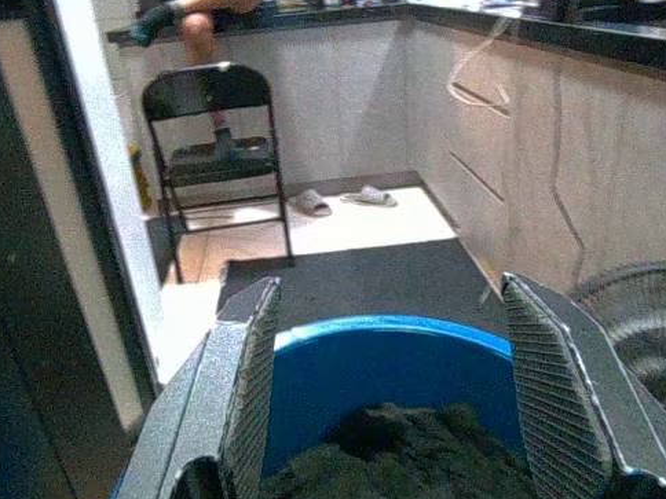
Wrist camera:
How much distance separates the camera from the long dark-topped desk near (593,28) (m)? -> 0.971 metres
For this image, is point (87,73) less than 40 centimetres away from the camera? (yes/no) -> no
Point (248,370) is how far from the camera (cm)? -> 8.1 centimetres
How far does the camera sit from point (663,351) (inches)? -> 26.0 inches
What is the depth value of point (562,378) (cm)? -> 8.2 centimetres
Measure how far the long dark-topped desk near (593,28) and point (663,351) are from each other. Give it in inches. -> 23.6 inches
